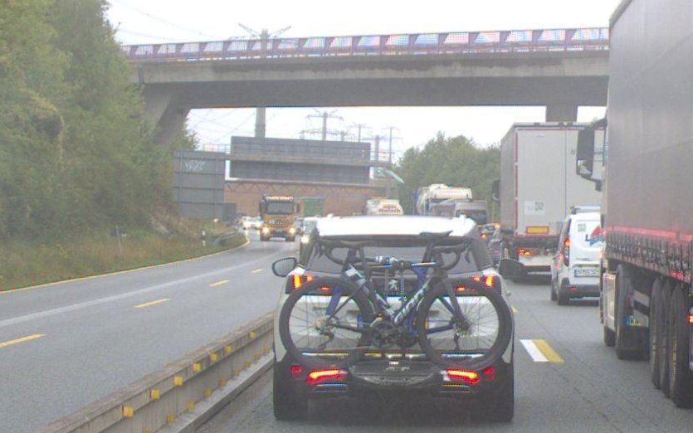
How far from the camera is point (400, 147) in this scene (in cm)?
2011

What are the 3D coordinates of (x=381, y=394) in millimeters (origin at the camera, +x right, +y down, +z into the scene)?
(244, 1243, 20030)

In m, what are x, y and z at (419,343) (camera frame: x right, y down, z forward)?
(0.51, 0.88, 19.85)

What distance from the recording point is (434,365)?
20026mm

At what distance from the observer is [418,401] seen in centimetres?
2031

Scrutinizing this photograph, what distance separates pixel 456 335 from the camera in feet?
66.6

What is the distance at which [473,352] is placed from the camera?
67.6 ft

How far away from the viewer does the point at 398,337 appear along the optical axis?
19960 millimetres

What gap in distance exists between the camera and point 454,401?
68.8 feet

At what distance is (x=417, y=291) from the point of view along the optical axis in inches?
808

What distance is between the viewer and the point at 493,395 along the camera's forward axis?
787 inches

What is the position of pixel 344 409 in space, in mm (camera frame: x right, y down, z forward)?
(-10, 1342, 19882)
